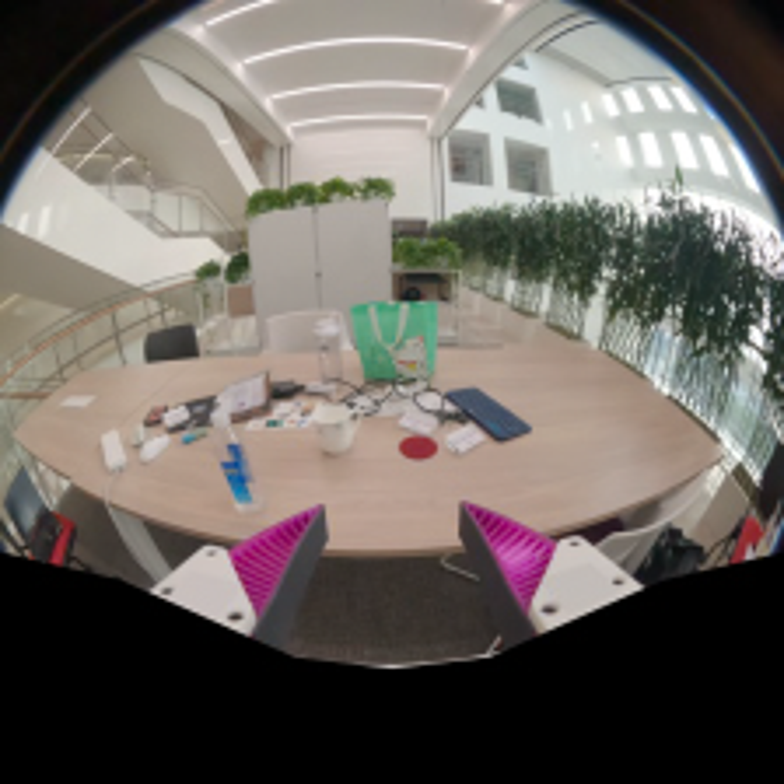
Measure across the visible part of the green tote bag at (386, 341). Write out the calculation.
Real size ≈ 26.8 cm
Opposite edges: (355, 341), (435, 341)
Apparent size = 435 - 355 = 80 px
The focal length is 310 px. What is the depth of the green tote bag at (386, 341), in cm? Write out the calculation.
Depth = focal length × real size / apparent size = 310 × 26.8 / 80 = 103.8 cm
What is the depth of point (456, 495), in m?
0.57
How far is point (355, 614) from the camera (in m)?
1.10
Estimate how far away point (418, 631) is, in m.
1.01
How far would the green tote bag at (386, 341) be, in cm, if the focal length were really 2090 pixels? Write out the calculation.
Depth = focal length × real size / apparent size = 2090 × 26.8 / 80 = 700.1 cm
